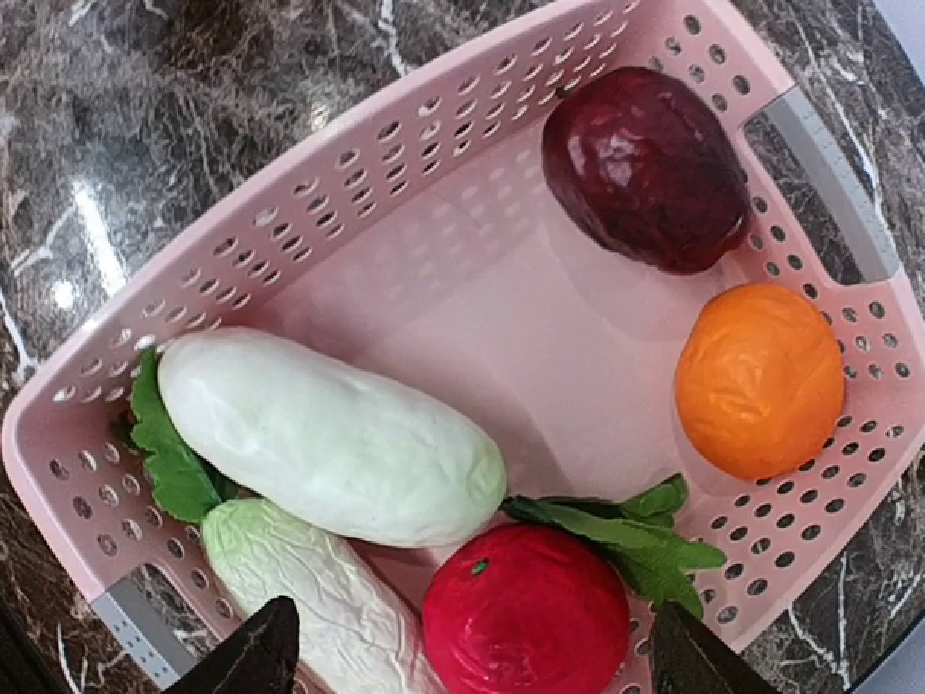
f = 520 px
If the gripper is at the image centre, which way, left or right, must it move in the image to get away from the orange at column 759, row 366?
left
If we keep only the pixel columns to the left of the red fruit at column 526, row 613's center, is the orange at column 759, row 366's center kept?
no
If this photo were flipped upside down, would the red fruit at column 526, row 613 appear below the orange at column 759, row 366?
no
